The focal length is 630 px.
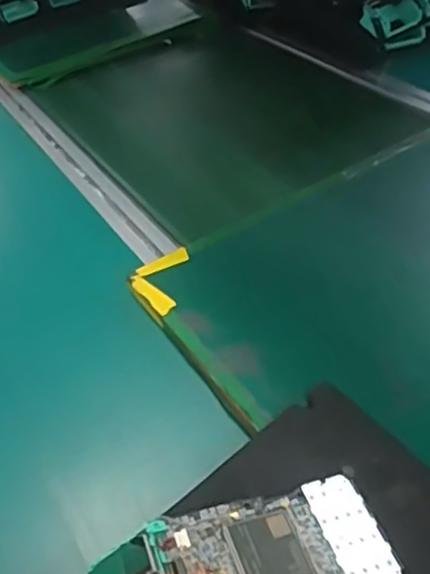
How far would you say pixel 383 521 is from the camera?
0.416 metres

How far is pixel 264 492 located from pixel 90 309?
0.765 meters

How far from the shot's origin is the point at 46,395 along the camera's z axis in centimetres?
121.9

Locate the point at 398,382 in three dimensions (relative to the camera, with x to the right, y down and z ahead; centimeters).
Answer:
(14.5, 7.4, 52.7)

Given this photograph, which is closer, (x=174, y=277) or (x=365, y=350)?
(x=365, y=350)

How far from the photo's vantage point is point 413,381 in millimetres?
525

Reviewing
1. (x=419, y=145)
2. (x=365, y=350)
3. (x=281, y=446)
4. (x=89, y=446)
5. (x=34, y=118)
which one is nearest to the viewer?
(x=281, y=446)

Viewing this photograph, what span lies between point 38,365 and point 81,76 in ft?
1.809

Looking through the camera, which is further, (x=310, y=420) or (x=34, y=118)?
(x=34, y=118)

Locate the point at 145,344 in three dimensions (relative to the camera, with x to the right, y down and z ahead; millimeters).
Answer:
(-125, 99, 1127)

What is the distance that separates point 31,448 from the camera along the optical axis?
1.240m

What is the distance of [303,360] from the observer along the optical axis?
1.758 ft

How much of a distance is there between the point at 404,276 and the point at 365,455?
8.05 inches

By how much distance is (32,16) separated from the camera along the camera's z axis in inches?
46.21

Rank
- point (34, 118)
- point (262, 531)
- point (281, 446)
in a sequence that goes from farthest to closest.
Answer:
point (34, 118) > point (281, 446) > point (262, 531)

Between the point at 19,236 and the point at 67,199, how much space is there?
165 mm

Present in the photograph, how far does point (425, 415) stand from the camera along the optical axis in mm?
507

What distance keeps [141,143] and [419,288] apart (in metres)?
0.668

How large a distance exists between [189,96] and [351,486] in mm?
825

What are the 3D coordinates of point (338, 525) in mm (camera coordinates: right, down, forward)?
(73, 142, 409)

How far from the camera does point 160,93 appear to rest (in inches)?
42.41

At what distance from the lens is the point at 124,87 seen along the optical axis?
1.050 meters

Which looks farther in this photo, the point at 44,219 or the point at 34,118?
the point at 44,219
